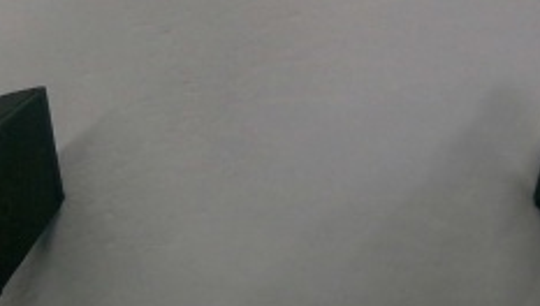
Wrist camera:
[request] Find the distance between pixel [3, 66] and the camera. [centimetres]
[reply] Estimated at 10.6 centimetres.
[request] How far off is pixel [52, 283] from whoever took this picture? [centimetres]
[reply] The camera is 9.1 centimetres from pixel [52, 283].
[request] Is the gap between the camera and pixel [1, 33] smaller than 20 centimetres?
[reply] Yes
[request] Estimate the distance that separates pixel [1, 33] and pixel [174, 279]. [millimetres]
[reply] About 67 millimetres apart.
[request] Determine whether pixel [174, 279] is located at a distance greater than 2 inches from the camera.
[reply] Yes
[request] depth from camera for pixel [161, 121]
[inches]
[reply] It's about 4.1 inches away.
